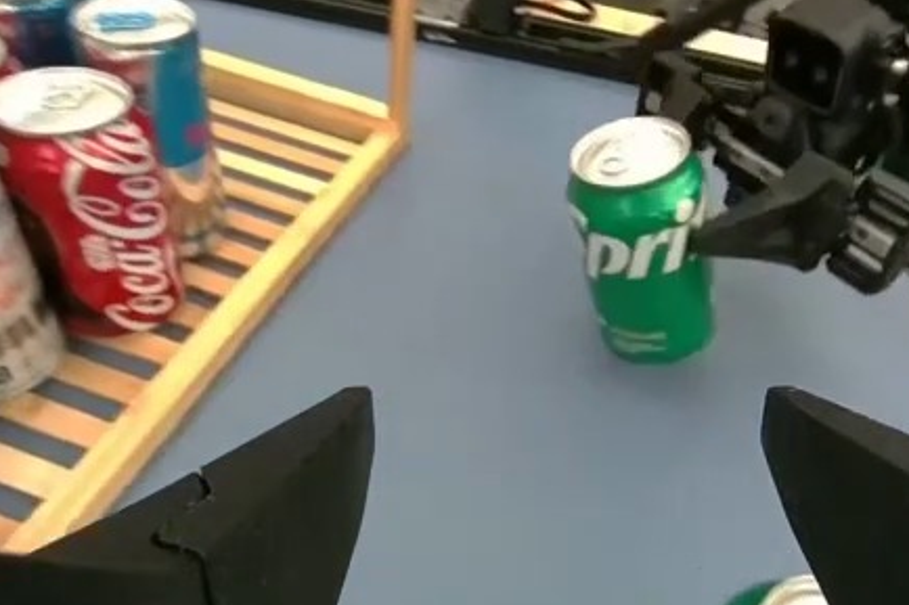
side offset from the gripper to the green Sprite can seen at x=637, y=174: 5cm right
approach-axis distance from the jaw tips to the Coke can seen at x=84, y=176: 19cm
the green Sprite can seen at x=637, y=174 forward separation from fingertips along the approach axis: 21cm
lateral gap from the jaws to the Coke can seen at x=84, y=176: 19cm left
